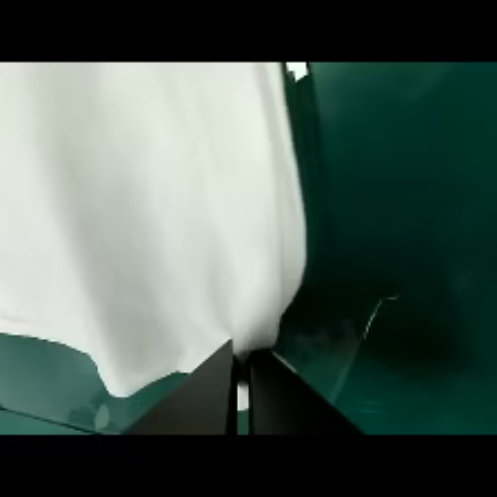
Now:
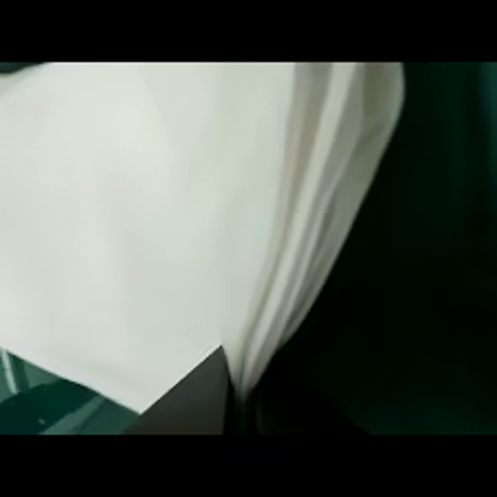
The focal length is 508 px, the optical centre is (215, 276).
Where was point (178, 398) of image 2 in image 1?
on the gripper
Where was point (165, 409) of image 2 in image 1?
on the gripper
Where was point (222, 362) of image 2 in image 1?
on the gripper
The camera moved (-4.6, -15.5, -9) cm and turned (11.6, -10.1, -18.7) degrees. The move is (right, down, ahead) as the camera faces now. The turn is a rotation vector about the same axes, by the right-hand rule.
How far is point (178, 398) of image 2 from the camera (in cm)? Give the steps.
Match in image 1: it moves with the camera, so can't triangulate
Estimated depth ≈ 12.0 cm
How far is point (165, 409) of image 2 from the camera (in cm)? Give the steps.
Match in image 1: it moves with the camera, so can't triangulate
Estimated depth ≈ 11.5 cm
